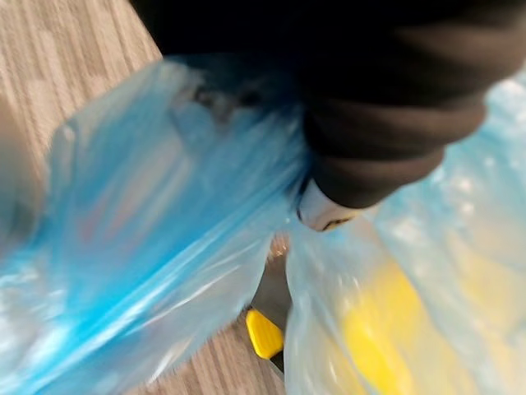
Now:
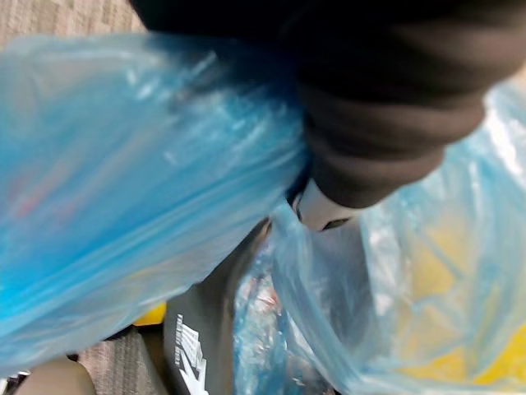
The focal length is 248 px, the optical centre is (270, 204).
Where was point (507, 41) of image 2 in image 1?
on the gripper
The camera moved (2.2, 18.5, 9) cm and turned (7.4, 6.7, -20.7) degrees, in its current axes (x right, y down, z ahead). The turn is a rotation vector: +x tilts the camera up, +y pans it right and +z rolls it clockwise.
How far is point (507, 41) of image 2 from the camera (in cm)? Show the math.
In image 1: it moves with the camera, so can't triangulate
Depth by eye: about 3.8 cm
